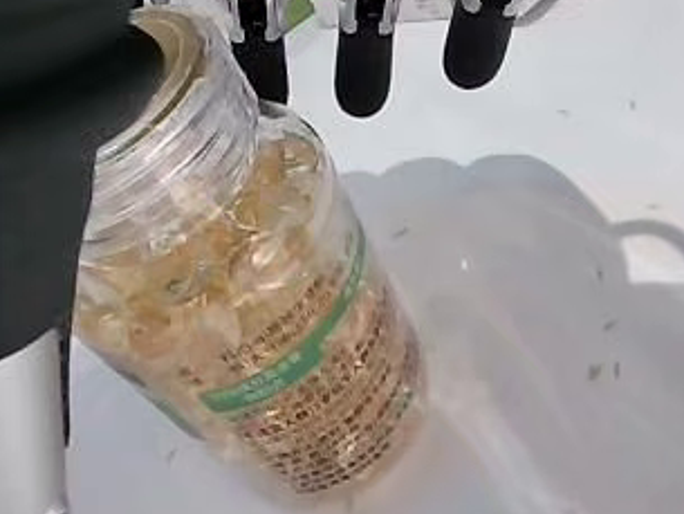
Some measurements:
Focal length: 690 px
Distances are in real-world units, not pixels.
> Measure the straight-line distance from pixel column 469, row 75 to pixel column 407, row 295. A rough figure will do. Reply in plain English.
Around 6cm, point to point.
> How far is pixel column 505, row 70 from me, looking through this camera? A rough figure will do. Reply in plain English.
I'd say 23cm.
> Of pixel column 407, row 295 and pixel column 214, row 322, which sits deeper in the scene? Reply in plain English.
The more distant is pixel column 407, row 295.
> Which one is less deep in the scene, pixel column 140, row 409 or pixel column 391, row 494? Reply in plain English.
Pretty sure it's pixel column 391, row 494.
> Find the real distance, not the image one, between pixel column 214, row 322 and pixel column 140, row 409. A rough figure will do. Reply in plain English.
It comes to 10cm.
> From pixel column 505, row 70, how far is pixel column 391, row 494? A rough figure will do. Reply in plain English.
About 15cm apart.
